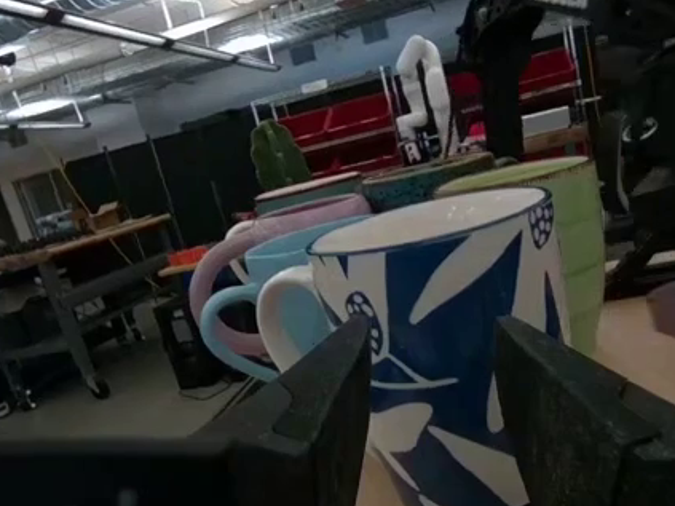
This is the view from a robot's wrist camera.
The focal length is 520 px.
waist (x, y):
Can't see any waist.
